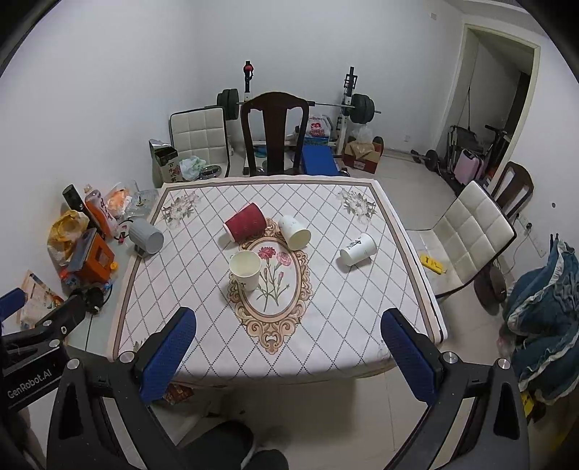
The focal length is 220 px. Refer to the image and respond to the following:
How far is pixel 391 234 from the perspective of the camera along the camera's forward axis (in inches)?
27.20

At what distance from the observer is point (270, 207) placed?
0.742m

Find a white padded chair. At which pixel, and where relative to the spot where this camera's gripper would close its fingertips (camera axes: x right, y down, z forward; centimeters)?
(467, 235), offset (92.3, -8.8, 74.2)

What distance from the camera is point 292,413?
85.6 cm

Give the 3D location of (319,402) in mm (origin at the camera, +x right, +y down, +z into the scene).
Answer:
(158, 778, 897)

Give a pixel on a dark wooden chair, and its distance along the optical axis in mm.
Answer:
(275, 134), 1278 mm

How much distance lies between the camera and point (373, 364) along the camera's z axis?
1.464ft

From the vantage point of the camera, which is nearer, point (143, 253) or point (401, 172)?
point (143, 253)

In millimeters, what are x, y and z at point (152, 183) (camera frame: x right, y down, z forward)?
(-814, -375, 1124)

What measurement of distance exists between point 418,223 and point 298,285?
5.572ft

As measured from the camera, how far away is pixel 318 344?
1.537ft

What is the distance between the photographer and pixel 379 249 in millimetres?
649

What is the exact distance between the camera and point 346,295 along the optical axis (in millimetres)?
548

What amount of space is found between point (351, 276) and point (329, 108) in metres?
2.248

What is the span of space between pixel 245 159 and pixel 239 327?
6.999ft

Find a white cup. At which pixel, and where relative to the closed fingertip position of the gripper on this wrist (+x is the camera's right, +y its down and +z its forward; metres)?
(295, 232), offset (0.019, -0.070, 0.457)

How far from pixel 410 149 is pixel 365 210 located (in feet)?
8.551

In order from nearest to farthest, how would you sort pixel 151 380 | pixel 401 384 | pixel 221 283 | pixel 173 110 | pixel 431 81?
pixel 151 380 → pixel 221 283 → pixel 401 384 → pixel 173 110 → pixel 431 81

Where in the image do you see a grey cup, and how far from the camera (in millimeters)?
(146, 238), 549 millimeters

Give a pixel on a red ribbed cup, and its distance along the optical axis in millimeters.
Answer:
[246,226], 611 millimeters

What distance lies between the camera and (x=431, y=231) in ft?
3.651

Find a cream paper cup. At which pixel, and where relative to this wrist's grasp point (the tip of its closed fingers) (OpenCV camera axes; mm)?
(245, 270), offset (-96, 20, 363)
